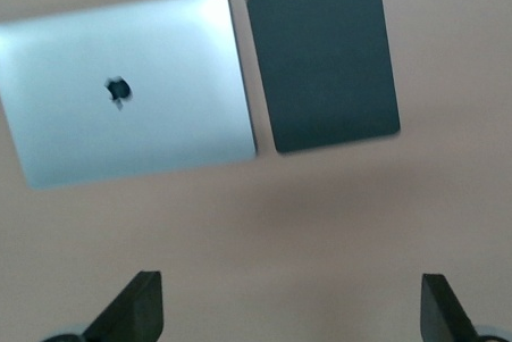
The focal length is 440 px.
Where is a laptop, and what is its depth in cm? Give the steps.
Location: (120, 90)
Opposite edges: (5, 111), (241, 72)
Apparent size = √((241 − 5)² + (111 − 72)²) = 239 px
Real size ≈ 30.7 cm
Distance from the camera = focal length × real size / apparent size = 440 × 30.7 / 239 = 56.5 cm
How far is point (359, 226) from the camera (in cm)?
59.9
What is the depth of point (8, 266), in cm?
61.1
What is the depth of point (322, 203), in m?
0.592
